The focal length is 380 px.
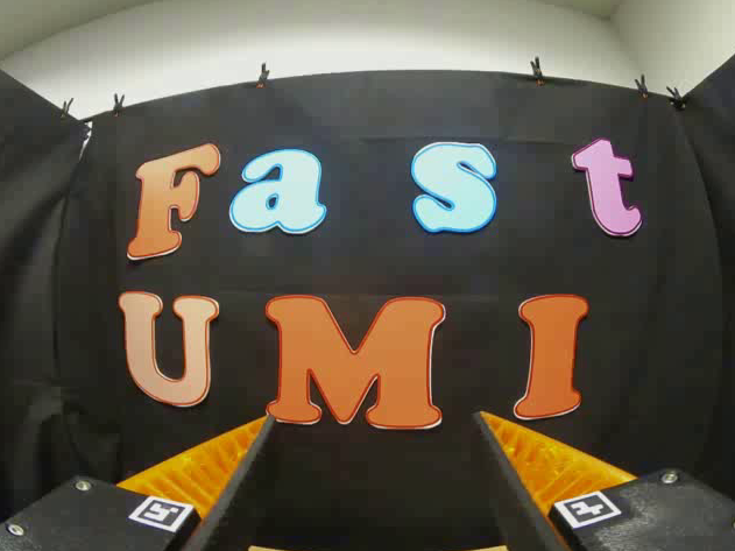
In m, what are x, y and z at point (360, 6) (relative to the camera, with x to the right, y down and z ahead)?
(-0.037, -1.211, 1.144)

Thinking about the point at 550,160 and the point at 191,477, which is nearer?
the point at 191,477

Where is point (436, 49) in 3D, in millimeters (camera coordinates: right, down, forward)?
(238, -914, 1111)

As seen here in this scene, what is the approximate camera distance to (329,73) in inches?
33.10

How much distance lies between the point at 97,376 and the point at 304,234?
68.4 cm

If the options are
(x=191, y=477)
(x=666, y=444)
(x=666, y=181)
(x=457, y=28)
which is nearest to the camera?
(x=191, y=477)

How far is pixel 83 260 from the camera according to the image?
79.3 centimetres

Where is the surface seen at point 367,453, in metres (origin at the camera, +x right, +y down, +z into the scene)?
(-0.002, 0.401, 0.674)

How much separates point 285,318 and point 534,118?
2.497 feet

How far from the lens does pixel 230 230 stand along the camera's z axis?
0.770 meters

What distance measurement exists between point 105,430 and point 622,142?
5.221 ft

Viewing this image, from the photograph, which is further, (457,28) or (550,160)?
(457,28)

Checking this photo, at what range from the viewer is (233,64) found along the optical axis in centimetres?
108.7

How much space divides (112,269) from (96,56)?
4.349ft

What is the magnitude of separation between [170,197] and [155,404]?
21.97 inches

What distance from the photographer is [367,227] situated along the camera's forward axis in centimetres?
74.4

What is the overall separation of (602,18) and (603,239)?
155.4 cm

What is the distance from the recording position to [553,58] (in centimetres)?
112.0

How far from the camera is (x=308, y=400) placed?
27.29 inches

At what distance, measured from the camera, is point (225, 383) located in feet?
2.359

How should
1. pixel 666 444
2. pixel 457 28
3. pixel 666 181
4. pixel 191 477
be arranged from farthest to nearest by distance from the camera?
pixel 457 28
pixel 666 181
pixel 666 444
pixel 191 477

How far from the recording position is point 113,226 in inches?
31.73

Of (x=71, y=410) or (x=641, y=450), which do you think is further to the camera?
(x=71, y=410)
